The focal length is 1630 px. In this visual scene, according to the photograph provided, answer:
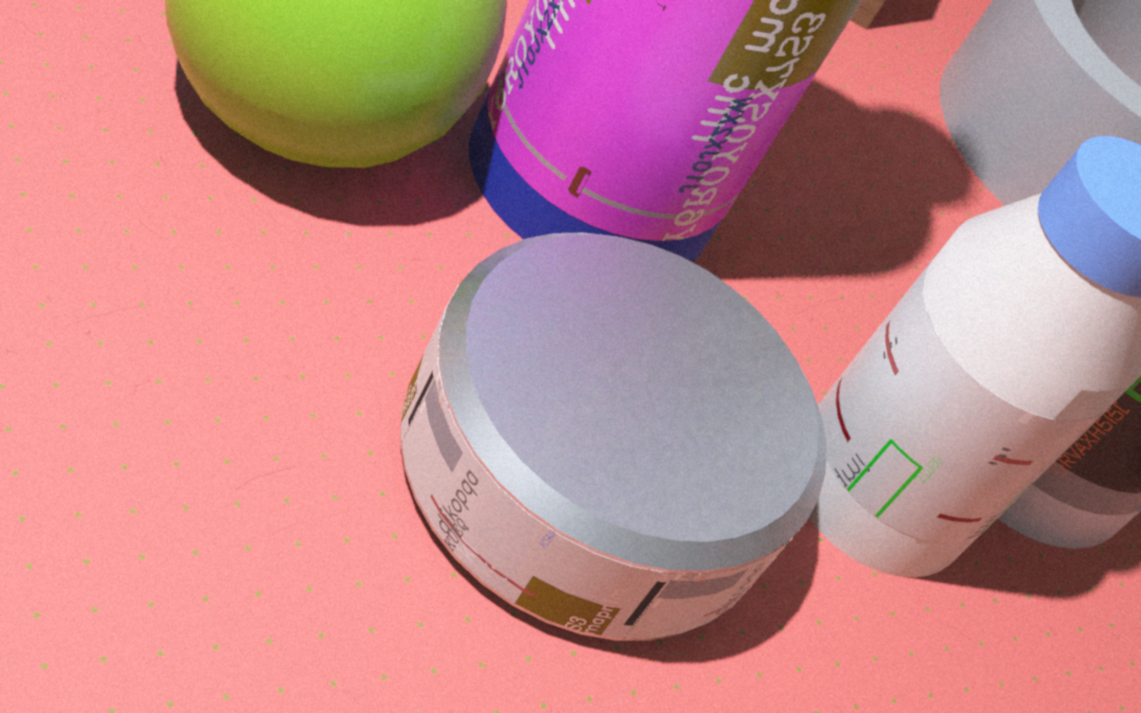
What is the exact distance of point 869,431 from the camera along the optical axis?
349mm

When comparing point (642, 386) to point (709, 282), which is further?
point (709, 282)

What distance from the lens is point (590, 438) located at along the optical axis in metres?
0.313

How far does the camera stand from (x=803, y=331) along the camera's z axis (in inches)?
16.11

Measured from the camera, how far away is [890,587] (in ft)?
1.201

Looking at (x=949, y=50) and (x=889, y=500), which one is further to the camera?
(x=949, y=50)

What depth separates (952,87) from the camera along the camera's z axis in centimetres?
49.3

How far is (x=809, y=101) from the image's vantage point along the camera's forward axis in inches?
18.64

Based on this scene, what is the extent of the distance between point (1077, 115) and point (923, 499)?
15.5cm

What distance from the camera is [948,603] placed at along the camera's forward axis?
0.370 m

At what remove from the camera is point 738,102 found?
0.355 meters

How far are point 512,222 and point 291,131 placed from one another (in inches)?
2.54

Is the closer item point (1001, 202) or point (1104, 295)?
point (1104, 295)

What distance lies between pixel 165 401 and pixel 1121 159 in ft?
0.634

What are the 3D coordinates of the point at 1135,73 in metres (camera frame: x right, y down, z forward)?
(0.183, -0.092, 0.528)

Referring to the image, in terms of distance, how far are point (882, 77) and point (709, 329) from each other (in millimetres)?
182

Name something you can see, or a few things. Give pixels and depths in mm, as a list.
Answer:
- bottle (987, 368): 322 mm

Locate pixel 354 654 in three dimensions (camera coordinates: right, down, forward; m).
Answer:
(-0.040, 0.056, 0.306)
